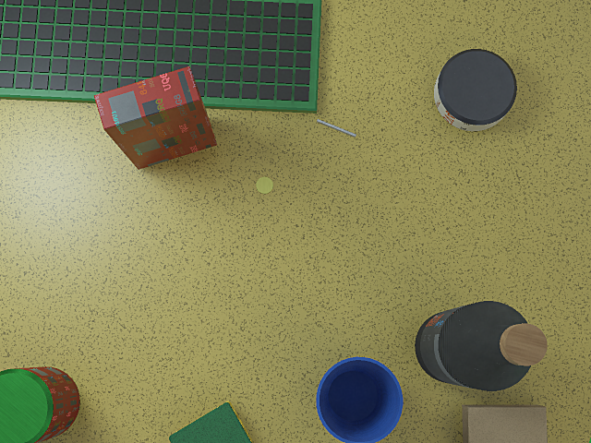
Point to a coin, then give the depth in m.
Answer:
(264,185), 0.934 m

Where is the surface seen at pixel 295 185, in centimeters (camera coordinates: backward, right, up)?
(-93.7, -0.1, 4.0)

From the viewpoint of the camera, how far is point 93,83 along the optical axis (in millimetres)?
936

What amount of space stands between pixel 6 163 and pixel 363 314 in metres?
0.421

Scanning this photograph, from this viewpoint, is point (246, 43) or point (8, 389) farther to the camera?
point (246, 43)

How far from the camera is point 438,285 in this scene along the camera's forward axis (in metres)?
0.920

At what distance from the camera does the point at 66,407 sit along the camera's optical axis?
2.773 ft

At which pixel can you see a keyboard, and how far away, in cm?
[161,40], 94.3 cm

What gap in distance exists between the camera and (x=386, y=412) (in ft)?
2.776

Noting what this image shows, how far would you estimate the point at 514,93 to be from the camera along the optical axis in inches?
36.13

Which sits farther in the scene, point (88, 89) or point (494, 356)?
point (88, 89)

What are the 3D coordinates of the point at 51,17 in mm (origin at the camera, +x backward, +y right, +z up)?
(-947, -269, 226)

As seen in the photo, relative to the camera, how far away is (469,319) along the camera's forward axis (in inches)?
27.97

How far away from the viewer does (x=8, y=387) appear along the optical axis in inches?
31.32

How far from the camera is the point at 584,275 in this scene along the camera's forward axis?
922 mm

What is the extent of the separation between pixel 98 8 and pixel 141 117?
0.799 feet

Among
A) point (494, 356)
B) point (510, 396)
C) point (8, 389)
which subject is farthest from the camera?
point (510, 396)

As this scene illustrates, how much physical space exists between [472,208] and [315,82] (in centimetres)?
21.9

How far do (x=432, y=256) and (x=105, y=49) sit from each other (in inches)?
16.61
